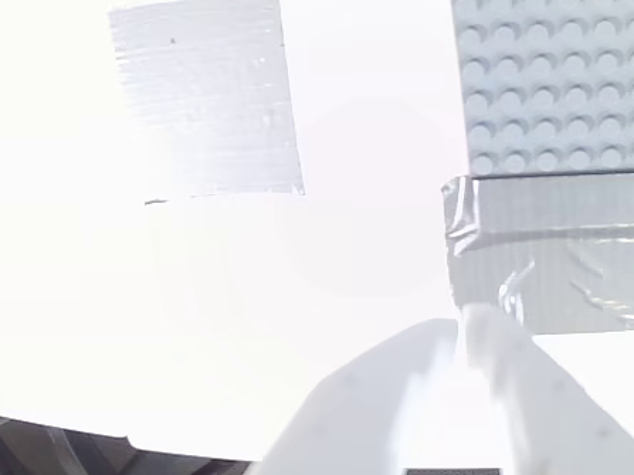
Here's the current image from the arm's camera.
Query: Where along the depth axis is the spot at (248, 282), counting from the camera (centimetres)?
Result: 23.0 cm.
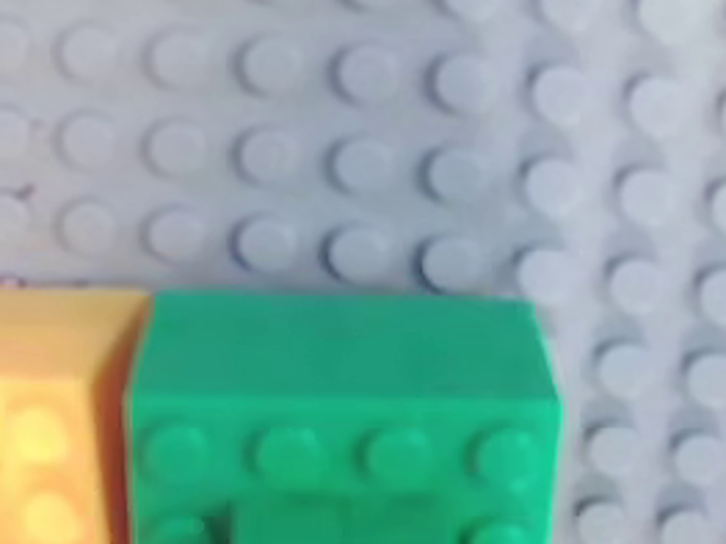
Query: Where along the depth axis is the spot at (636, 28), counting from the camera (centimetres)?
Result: 12.4 cm.
